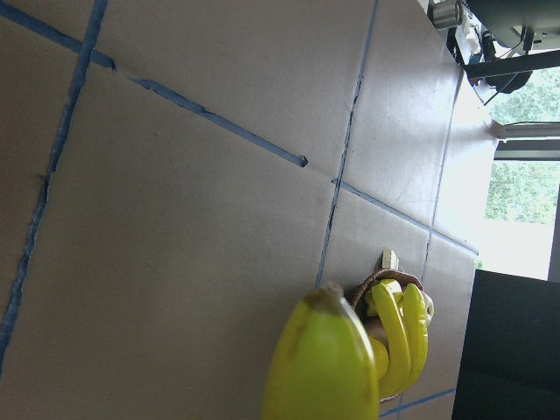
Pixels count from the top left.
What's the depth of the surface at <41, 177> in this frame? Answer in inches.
12.4
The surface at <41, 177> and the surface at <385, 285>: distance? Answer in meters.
0.491
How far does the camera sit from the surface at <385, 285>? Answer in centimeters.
63.1
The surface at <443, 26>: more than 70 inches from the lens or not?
no
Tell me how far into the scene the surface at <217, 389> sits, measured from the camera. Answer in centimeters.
47.5
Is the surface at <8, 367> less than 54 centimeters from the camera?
yes
